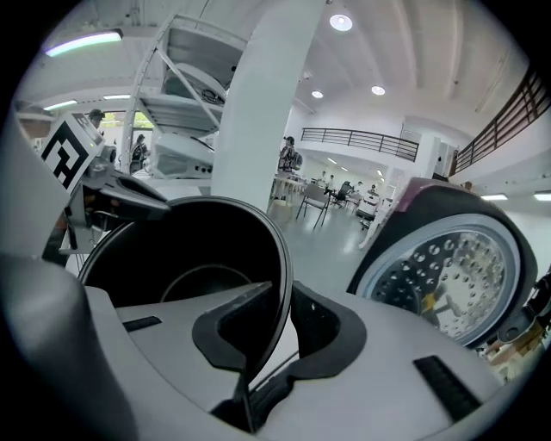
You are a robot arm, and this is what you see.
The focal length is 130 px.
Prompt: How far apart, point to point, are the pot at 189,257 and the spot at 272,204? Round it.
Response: Best guess: 239 cm.

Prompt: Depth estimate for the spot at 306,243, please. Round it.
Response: 193 cm from the camera.

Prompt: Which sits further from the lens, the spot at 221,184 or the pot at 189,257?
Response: The spot at 221,184 is further away.

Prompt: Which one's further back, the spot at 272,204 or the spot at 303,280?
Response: The spot at 272,204 is the more distant one.

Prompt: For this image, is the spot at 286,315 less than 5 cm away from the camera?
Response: no

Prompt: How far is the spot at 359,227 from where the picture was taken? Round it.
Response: About 310 cm.

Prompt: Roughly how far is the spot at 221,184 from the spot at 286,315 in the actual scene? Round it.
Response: Looks like 54 cm.

